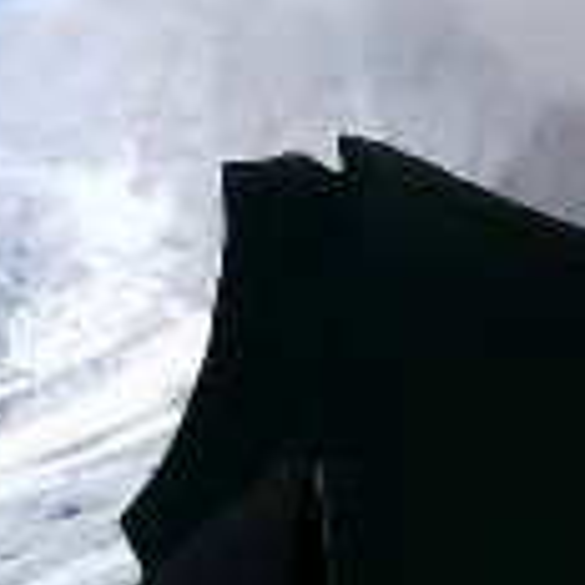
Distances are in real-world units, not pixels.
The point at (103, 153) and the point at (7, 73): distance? roughly 4.7 centimetres
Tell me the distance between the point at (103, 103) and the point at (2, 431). roughly 13.4 centimetres
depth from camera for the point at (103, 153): roughly 47.7 centimetres
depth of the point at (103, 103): roughly 47.8 centimetres
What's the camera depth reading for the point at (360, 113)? roughly 51.8 centimetres
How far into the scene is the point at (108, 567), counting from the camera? roughly 47.6 centimetres
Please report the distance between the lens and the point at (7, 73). roughly 46.4 centimetres
